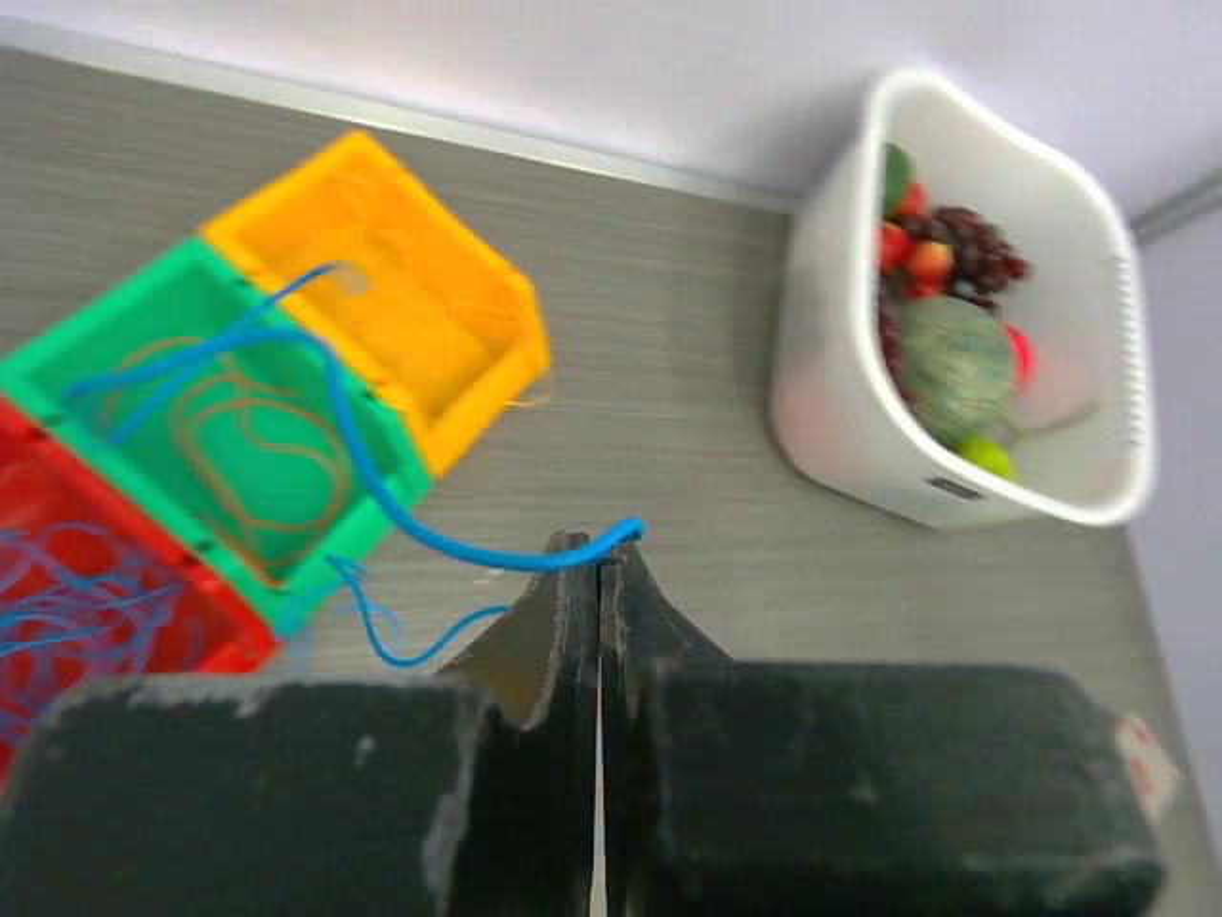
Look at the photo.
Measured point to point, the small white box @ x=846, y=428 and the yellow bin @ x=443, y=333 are 11 inches apart.
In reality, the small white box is 12 inches wide.
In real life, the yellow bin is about 7 inches long.
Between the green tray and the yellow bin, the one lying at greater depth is the yellow bin.
